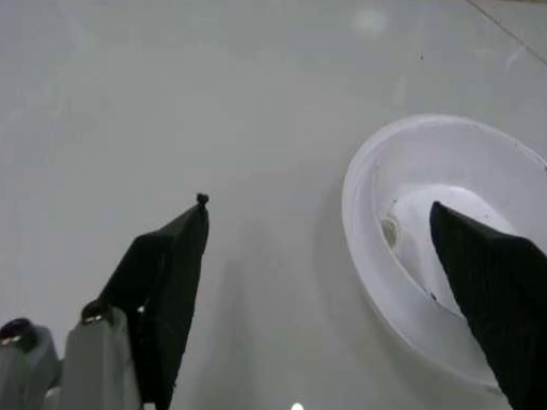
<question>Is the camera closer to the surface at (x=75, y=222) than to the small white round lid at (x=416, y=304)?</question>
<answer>nope</answer>
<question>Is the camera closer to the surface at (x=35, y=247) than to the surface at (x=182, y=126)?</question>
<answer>yep</answer>
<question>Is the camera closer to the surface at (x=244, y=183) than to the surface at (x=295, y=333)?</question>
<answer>nope</answer>
